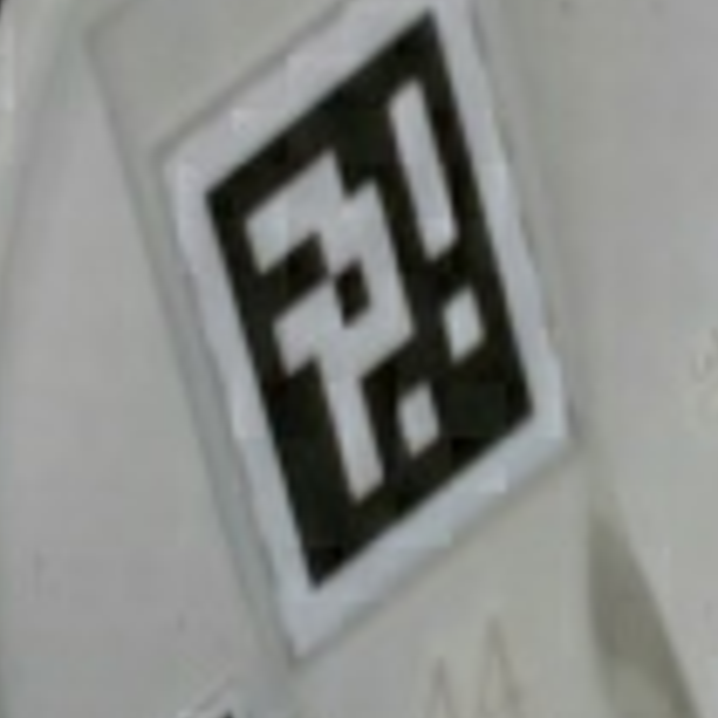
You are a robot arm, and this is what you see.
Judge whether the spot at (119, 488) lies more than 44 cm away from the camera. no
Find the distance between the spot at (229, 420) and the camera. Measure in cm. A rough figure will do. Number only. 8
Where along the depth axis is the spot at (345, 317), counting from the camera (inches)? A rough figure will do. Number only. 3
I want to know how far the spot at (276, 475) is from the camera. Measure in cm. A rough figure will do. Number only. 8
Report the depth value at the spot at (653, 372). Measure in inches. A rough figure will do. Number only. 8
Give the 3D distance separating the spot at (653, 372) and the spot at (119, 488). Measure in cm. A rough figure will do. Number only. 10
